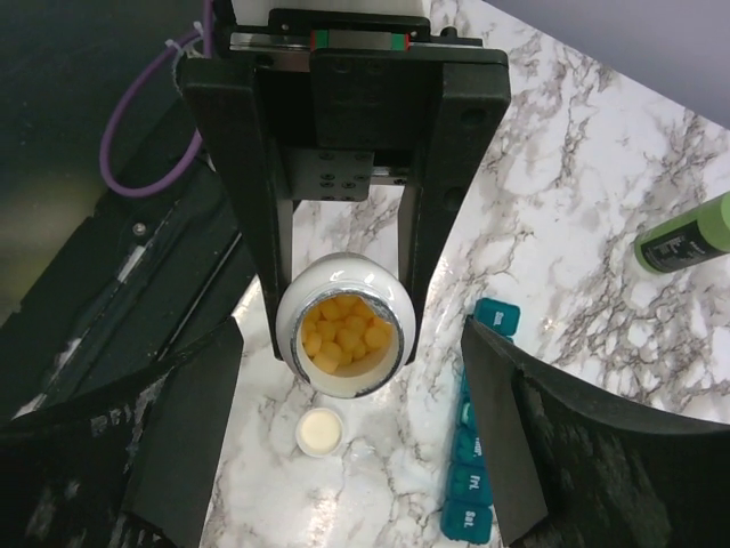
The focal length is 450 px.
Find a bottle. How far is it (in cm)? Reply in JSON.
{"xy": [696, 236], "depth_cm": 39.4}
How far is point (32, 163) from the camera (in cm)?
41.2
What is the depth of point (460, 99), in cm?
12.9
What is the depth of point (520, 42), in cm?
52.2
